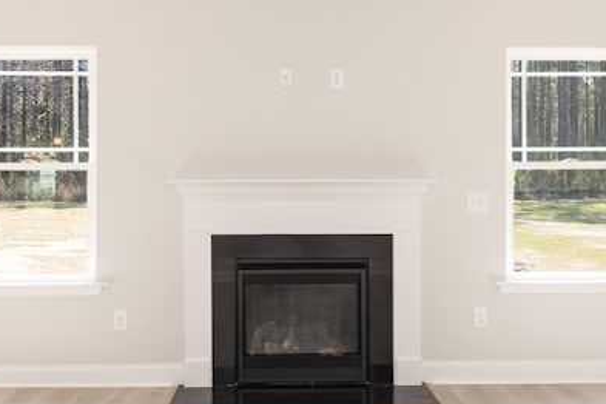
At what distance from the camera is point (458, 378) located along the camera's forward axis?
4.52m

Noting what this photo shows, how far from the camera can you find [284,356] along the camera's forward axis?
4435mm

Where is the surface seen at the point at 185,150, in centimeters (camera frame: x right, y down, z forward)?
(-70, -31, 447)

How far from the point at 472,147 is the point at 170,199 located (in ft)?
6.00

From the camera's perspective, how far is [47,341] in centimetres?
448

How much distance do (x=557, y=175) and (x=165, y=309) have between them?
2518 millimetres

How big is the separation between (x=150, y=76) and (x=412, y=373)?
2.32 m

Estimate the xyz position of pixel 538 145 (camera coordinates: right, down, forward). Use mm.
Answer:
(1454, -348, 4659)

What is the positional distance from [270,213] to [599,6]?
2329 mm

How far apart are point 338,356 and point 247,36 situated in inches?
77.2

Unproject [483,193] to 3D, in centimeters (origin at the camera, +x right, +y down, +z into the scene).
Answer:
(108, -5, 453)

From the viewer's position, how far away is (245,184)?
425 centimetres

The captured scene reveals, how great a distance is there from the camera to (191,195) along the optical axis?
429cm

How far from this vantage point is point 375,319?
4419mm

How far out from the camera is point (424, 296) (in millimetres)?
4534

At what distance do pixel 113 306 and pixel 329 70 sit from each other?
190 centimetres

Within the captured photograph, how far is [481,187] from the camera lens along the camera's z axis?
453 centimetres

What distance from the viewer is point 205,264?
4365mm
